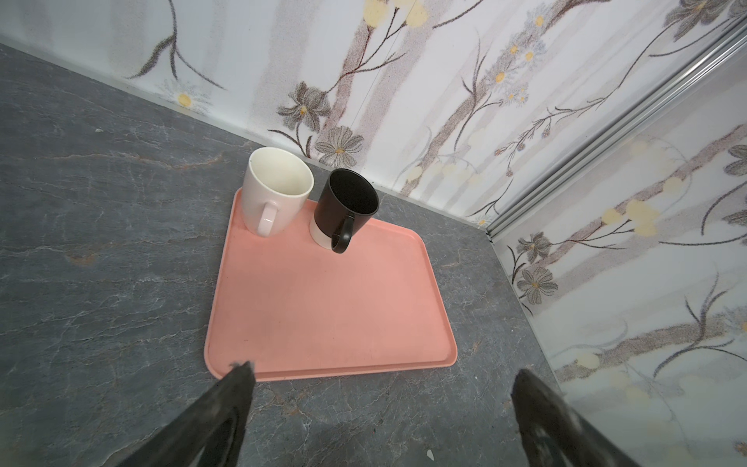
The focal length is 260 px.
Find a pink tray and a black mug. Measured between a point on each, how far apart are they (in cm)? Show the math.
Pink tray: pixel (315, 312), depth ≈ 36.1 cm
Black mug: pixel (333, 224), depth ≈ 38.8 cm
Offset in the image plane ≈ 11.6 cm
Depth offset = 38.8 - 36.1 = 2.7 cm
Distance = √(offset in the image plane² + depth offset²) = √(11.6² + 2.7²) = 11.9 cm
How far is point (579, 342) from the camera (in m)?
0.65
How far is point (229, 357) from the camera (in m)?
0.28
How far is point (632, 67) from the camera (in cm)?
57.4
